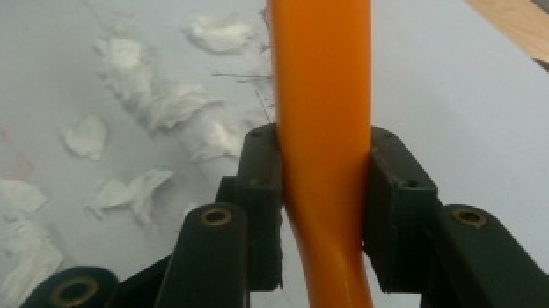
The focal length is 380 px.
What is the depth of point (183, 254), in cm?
6.1
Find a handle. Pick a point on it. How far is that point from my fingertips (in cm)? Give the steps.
Where the fingertips would meet: pixel (314, 157), depth ≈ 11.2 cm
Handle: pixel (321, 57), depth ≈ 8.4 cm
Ahead = object depth - fingertip depth = 8.4 - 11.2 = -2.8 cm
Right of the fingertips ≈ -0.1 cm
Down from the fingertips ≈ -2.4 cm
Distance = sqrt(ahead^2 + right^2 + down^2) = sqrt((-2.8)^2 + (-0.1)^2 + (-2.4)^2) = 3.7 cm
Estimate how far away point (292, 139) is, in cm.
8.9
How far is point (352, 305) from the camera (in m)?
0.093
